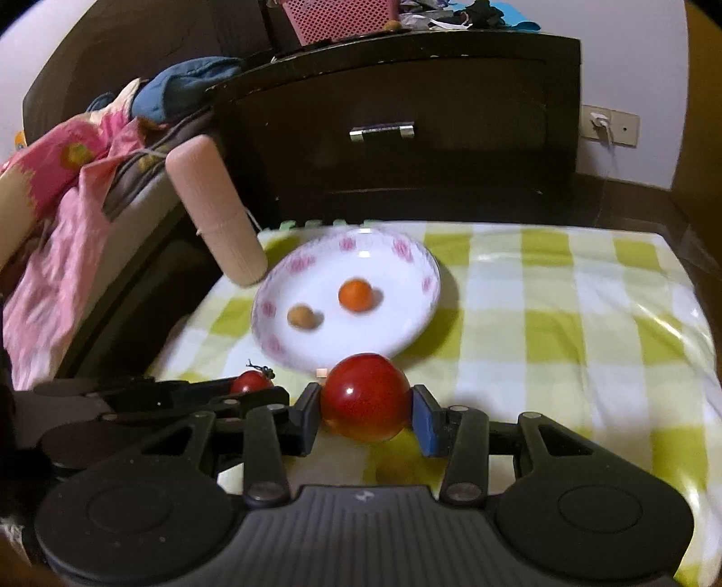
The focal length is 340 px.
[INFO] the larger red tomato seen at (x=366, y=398) z distance from camera (centimeters): 12.8
[INFO] the point at (x=219, y=309) to the larger red tomato seen at (x=366, y=398) straight line (centimeters): 31.6
[INFO] the point at (x=219, y=309) depth value (centimeters): 38.5
[INFO] less depth (the point at (x=626, y=273) vs the point at (x=472, y=448)): point at (x=472, y=448)
